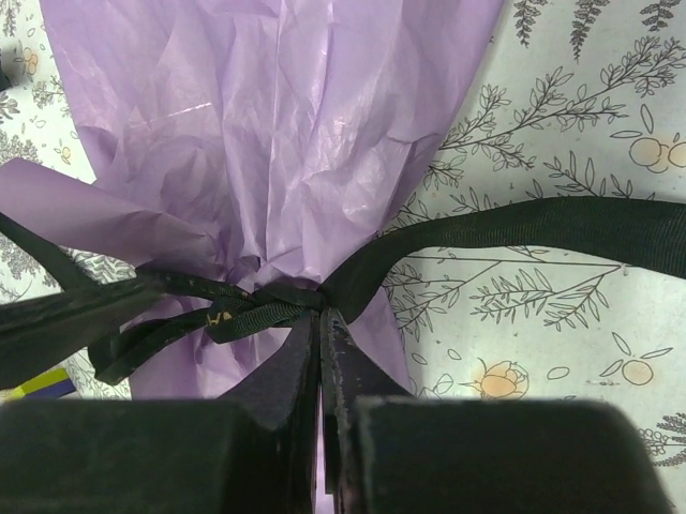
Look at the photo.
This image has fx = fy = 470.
[request] Between the spot at 200,23 and the spot at 315,338, which is at greater depth?
[reply] spot at 200,23
[request] What's the camera depth reading for the spot at 255,304? Measure in cm. Just the number.
[reply] 17
[request] I want the depth gap: how far behind the spot at 444,94 is the spot at 30,74? Measure in cm. Just the number.
[reply] 15
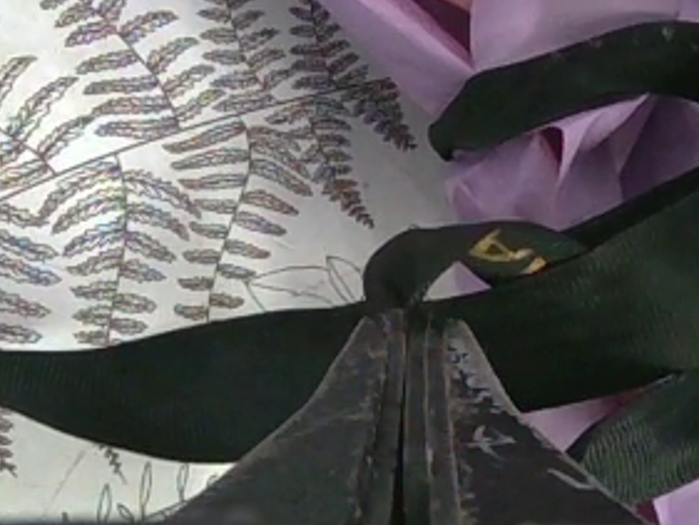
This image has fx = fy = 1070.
[request] What's the camera depth reading for the spot at 272,384? Measure in cm. Just the number.
[reply] 18
